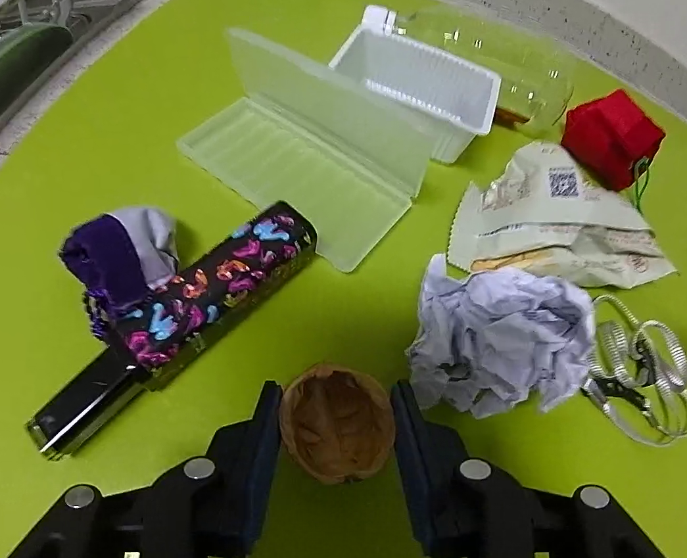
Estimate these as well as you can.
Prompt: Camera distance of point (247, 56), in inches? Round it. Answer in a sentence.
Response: Looking through the camera, point (247, 56) is about 6 inches away.

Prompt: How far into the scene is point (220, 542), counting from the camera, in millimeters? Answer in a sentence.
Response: Measured from the camera, point (220, 542) is 62 millimeters away.

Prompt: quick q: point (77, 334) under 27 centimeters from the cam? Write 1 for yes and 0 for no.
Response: 1

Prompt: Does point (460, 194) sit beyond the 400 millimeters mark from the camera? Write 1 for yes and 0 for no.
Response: 0

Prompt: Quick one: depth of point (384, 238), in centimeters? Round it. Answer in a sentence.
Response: In camera coordinates, point (384, 238) has a depth of 17 centimeters.

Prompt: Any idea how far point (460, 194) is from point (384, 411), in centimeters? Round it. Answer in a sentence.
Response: Measured in 3D, the distance from point (460, 194) to point (384, 411) is 12 centimeters.

